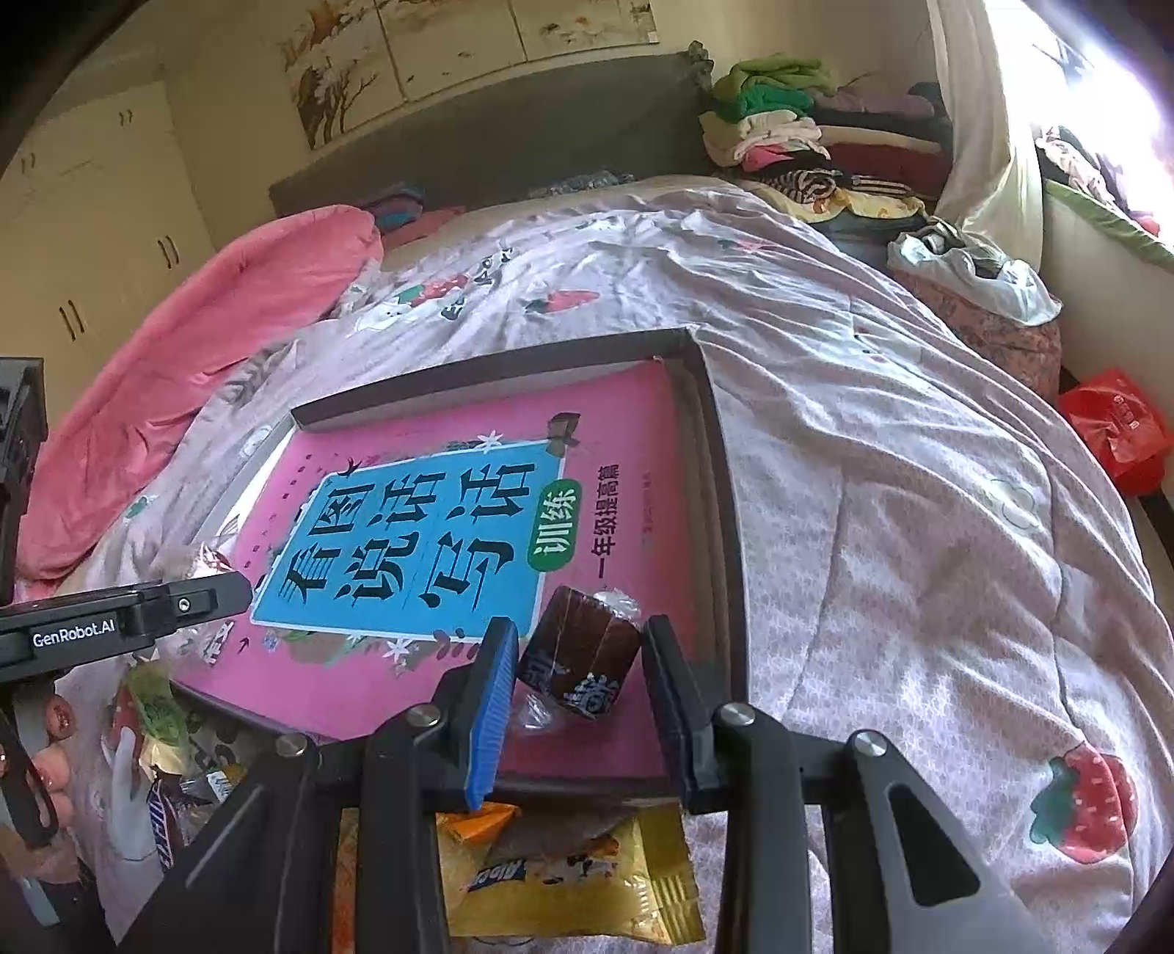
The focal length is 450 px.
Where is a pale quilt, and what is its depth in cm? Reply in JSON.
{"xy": [881, 514], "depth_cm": 15.0}
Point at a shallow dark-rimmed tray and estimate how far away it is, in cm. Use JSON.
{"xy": [723, 514], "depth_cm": 14.7}
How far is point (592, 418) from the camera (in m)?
0.234
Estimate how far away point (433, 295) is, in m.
0.513
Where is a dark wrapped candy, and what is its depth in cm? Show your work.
Pixel: (584, 654)
Edges: (534, 630), (627, 673)
Size in the image = √((627 - 534)² + (673 - 630)²) = 102 px
True size ≈ 2.7 cm
Distance = focal length · true size / size in the image = 450 · 2.7 / 102 = 11.9 cm
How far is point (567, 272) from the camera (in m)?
0.473
